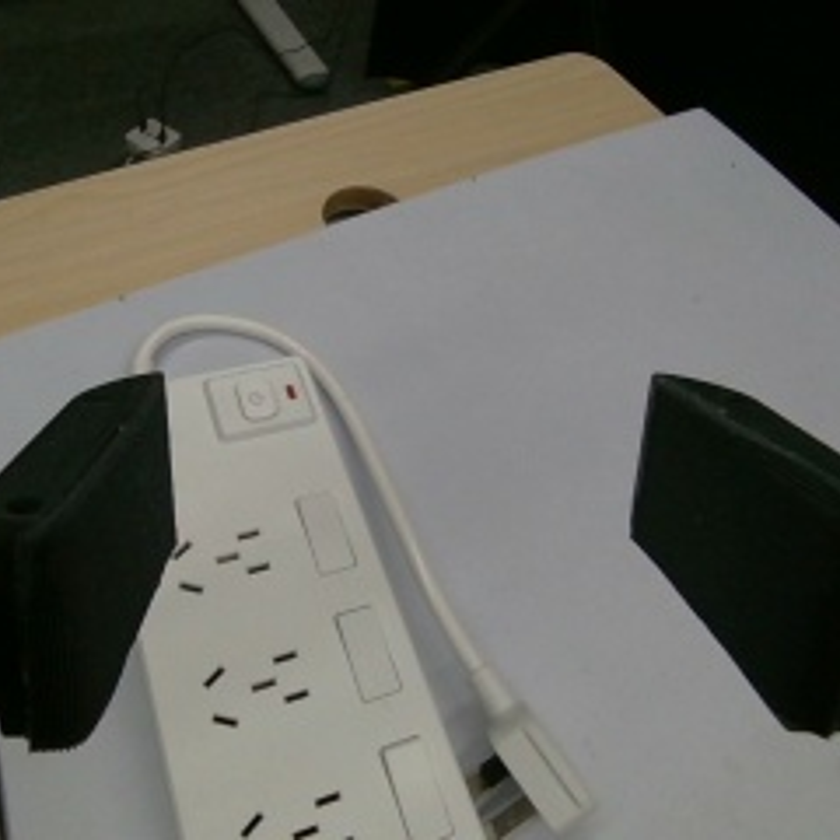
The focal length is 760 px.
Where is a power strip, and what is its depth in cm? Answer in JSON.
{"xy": [299, 715], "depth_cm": 23.7}
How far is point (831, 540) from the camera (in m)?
0.07
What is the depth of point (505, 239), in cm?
39.4
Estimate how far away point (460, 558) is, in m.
0.30
